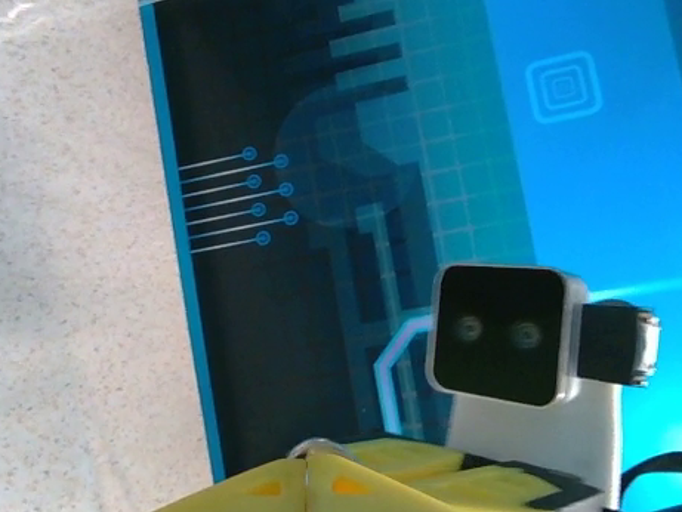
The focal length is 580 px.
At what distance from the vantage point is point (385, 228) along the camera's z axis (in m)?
0.71

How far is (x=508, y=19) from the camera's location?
2.338ft

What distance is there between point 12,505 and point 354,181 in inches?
20.06

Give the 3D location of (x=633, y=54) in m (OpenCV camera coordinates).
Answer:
(0.335, -0.231, 0.691)

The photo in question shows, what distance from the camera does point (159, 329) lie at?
0.57 meters

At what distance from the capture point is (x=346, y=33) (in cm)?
73.5

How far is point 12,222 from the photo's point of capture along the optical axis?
0.37m

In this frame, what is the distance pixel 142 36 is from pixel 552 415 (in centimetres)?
67.1

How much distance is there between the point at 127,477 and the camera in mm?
454

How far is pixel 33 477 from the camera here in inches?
13.48

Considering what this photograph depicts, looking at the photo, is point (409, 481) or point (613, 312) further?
point (613, 312)

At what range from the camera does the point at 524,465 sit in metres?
0.16

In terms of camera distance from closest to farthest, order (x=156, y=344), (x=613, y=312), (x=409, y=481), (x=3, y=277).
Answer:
(x=409, y=481) < (x=613, y=312) < (x=3, y=277) < (x=156, y=344)

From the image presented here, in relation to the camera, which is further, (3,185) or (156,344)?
(156,344)

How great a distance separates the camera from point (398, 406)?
0.69 m

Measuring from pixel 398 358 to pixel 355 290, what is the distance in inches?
3.79

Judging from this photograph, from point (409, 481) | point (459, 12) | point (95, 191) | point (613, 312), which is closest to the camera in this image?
point (409, 481)

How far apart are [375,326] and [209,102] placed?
1.178 feet

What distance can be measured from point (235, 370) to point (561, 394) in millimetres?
588

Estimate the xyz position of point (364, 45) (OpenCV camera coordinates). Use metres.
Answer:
(0.028, -0.263, 0.731)

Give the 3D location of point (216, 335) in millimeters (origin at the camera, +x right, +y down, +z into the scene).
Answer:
(-158, 100, 719)

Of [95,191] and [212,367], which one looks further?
[212,367]

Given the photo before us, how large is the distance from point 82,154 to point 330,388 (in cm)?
39.0
